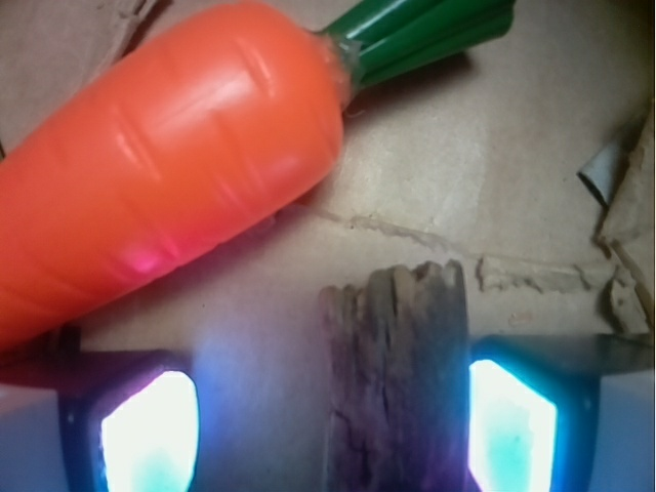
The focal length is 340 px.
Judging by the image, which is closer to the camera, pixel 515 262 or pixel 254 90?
pixel 254 90

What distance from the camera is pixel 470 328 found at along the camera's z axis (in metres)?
0.07

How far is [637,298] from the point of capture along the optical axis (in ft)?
0.23

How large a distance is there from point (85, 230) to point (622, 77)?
120 millimetres

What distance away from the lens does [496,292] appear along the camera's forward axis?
2.69 inches

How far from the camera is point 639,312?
0.225 feet

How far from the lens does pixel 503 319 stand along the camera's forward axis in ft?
0.22

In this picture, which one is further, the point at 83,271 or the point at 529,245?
the point at 529,245

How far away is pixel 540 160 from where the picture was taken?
2.80 inches

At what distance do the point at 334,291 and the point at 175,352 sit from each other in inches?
1.31

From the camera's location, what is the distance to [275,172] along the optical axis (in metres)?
0.05

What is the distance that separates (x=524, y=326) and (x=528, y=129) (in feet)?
0.14

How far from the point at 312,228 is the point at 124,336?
0.04 m

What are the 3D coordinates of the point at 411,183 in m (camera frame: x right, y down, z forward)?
(0.021, -0.014, 0.069)

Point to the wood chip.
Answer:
(394, 380)

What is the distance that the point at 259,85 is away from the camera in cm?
4.5

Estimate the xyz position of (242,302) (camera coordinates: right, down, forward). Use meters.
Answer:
(-0.014, 0.010, 0.066)
